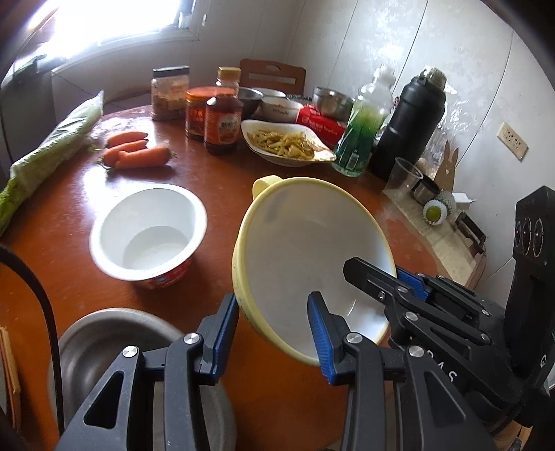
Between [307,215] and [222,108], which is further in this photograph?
[222,108]

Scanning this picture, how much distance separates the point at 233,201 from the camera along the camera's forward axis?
0.897 ft

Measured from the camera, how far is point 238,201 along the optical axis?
275 millimetres

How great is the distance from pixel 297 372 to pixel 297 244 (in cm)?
11.1

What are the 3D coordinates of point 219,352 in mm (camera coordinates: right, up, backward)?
(-22, -44, -74)

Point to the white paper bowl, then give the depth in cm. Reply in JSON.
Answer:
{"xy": [147, 231], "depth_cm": 20.8}

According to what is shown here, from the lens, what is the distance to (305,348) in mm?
115

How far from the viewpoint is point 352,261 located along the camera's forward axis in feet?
0.46

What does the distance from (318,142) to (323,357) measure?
0.41m

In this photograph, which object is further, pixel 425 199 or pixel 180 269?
pixel 425 199

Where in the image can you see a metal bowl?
[104, 350]

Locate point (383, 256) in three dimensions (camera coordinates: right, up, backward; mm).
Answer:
(80, -10, -143)

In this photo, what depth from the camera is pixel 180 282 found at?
0.619ft

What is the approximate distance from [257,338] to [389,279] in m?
0.12

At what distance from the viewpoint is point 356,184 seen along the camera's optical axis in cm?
37.8

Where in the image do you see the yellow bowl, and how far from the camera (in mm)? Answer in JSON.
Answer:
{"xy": [305, 250], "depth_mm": 152}

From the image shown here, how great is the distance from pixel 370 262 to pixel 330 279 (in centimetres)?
3.3

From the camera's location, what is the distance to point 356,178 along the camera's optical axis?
0.39m

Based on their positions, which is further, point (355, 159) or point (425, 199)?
point (425, 199)

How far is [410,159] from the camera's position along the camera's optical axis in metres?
0.37

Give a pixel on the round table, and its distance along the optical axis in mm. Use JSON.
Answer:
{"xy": [215, 194], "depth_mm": 275}
